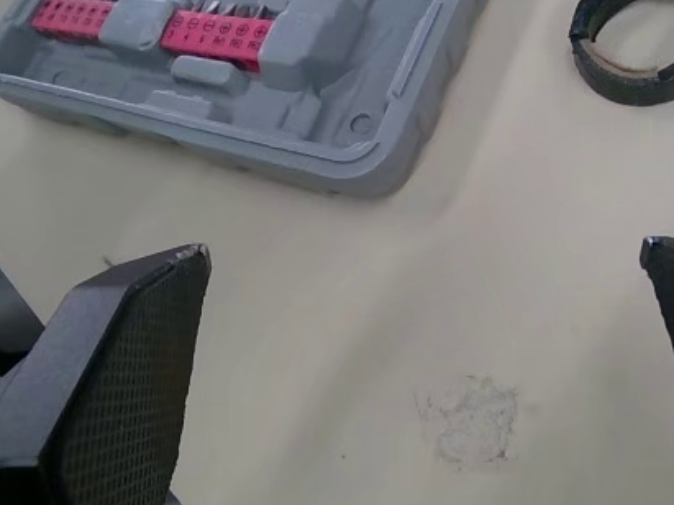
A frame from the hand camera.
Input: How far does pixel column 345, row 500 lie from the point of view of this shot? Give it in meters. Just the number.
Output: 0.17
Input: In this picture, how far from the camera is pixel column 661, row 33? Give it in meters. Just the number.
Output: 0.18
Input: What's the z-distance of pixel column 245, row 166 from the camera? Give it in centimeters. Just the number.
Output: 21
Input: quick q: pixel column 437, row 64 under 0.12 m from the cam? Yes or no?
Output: No.
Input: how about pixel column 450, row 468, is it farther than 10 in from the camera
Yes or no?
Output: No.
